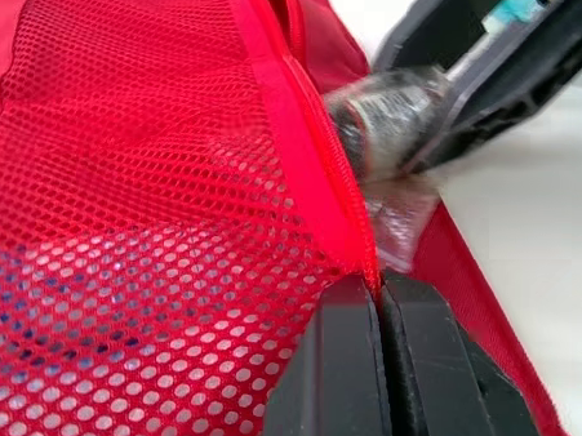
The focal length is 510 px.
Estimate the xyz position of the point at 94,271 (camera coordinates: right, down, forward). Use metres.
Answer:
(-0.046, 0.013, 0.123)

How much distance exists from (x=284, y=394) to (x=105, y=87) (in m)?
0.159

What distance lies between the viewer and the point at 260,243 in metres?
0.120

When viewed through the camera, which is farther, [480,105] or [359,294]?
[480,105]

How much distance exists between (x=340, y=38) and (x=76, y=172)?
111 millimetres

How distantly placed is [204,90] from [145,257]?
0.247 ft

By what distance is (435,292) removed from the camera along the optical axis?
0.076 m

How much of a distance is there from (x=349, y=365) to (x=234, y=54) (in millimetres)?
155

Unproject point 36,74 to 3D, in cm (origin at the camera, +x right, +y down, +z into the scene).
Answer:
(-9.4, -5.3, 19.6)

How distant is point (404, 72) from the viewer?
152 millimetres

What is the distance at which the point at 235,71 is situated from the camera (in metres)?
0.184

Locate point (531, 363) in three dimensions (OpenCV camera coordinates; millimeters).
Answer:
(62, 37, 124)

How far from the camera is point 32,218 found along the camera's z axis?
139 millimetres

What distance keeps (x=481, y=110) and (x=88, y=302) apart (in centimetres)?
10.9

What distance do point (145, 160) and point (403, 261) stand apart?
0.263ft

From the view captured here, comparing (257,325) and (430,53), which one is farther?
(430,53)

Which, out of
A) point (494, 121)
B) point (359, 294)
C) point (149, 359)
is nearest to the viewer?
point (359, 294)

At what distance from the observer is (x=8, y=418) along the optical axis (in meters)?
0.100

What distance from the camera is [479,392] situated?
0.059 m

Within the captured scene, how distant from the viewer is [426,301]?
7.2cm

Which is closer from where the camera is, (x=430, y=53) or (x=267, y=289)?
(x=267, y=289)

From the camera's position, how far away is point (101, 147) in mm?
163

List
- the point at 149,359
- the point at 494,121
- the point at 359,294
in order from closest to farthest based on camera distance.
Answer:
the point at 359,294 < the point at 149,359 < the point at 494,121
